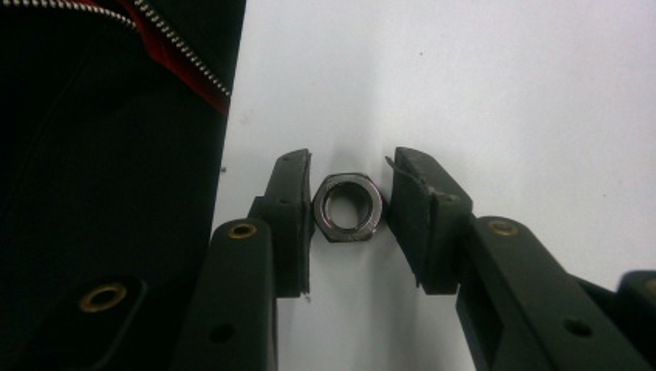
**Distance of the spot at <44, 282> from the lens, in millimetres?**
128 millimetres from the camera.

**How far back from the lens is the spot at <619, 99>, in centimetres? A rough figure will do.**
11 centimetres from the camera.

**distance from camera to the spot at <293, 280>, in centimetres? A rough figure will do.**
The camera is 8 centimetres from the spot at <293, 280>.

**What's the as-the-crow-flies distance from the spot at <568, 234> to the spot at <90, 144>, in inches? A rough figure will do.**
They're about 7 inches apart.

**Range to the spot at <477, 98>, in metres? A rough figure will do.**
Around 0.11 metres.

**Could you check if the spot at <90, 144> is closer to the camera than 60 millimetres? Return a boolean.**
False

